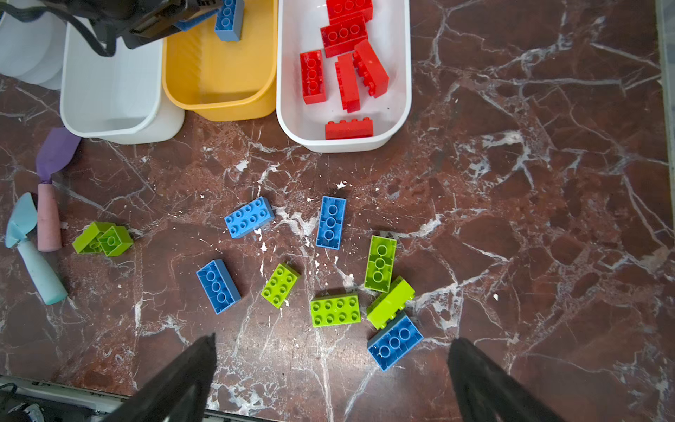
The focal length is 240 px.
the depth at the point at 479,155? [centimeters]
32.3 cm

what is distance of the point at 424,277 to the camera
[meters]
0.318 m

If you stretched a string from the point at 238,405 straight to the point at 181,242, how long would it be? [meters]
0.237 m

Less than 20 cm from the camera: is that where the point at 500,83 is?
nope

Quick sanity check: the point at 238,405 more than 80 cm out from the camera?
nope

